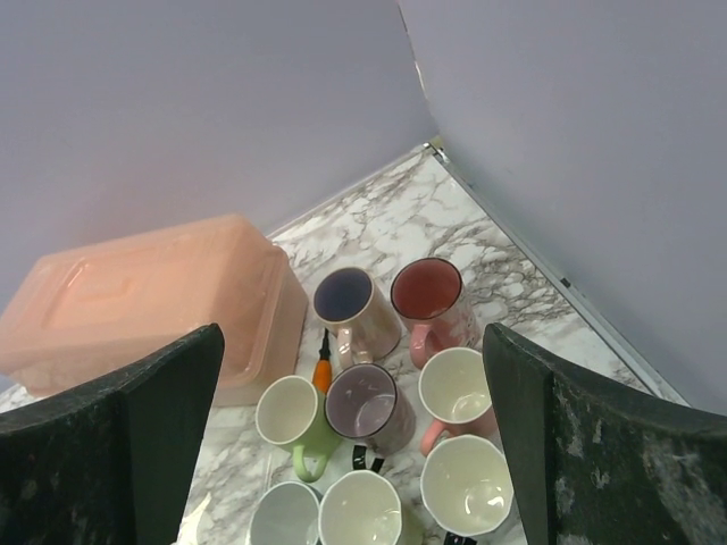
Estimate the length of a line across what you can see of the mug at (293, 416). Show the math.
True size ~ 11.5 cm
Edges: (267, 388), (330, 457)
Size in the image = sqrt((330 - 267)**2 + (457 - 388)**2) = 93 px
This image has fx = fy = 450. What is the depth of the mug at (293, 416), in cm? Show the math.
Depth = focal length * true size / size in the image = 450 * 11.5 / 93 = 55.6 cm
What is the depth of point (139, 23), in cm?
58.8
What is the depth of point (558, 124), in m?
0.45
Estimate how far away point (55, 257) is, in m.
0.69
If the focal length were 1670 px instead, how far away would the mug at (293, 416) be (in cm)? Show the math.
Depth = focal length * true size / size in the image = 1670 * 11.5 / 93 = 206.5 cm
